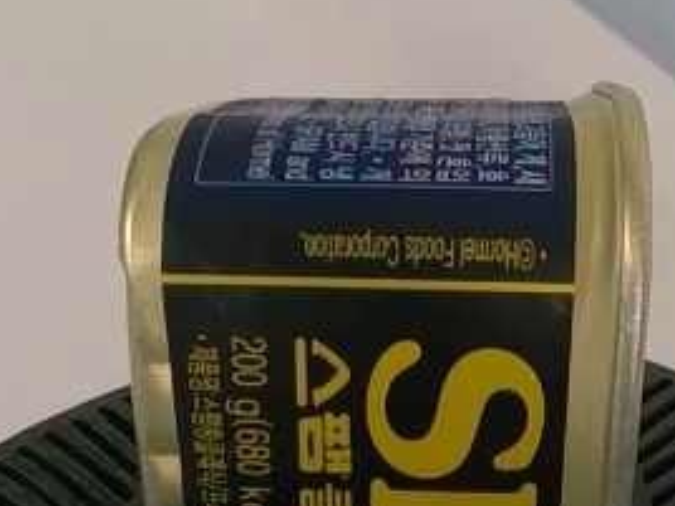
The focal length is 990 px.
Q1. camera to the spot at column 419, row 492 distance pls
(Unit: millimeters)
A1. 88 mm

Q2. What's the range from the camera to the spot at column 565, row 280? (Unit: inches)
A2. 3.3 in

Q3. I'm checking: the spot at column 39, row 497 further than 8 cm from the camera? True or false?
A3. true

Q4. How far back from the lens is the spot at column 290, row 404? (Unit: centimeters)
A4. 8.8 cm

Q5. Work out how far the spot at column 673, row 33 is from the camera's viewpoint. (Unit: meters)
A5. 0.417 m

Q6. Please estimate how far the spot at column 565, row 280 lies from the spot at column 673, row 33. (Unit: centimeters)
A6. 36.8 cm

